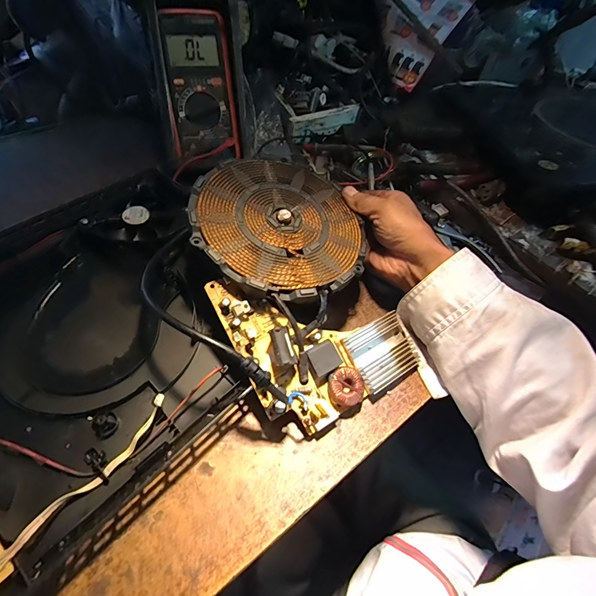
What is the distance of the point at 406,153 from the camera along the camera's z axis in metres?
0.526

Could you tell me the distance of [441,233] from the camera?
1.553ft

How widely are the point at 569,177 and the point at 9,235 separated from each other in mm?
659

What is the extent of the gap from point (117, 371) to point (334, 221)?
0.859 ft

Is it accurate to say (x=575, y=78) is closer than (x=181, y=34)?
No

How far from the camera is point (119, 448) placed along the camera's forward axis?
0.925 feet

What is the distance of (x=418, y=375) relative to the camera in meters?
0.360

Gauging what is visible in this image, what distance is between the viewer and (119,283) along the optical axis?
36.8 centimetres

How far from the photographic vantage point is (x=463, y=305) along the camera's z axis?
323mm

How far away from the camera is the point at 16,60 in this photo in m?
1.491

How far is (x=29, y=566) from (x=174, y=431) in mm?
117

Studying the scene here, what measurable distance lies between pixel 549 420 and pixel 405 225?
8.90 inches

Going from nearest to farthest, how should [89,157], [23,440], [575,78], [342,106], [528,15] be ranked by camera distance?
[23,440], [89,157], [342,106], [528,15], [575,78]

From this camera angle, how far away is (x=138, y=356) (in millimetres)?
326

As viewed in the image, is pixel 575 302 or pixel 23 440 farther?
pixel 575 302

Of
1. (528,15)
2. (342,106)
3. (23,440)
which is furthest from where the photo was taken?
(528,15)

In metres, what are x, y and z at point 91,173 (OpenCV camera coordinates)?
(-0.296, -0.177, 0.491)

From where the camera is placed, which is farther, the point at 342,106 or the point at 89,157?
the point at 342,106

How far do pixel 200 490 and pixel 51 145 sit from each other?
54.4cm

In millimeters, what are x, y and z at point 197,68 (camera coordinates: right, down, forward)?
(-129, -295, 444)

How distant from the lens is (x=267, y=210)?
0.353 m

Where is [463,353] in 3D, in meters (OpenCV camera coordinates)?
(0.160, 0.053, 0.331)

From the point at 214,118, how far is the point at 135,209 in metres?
0.171
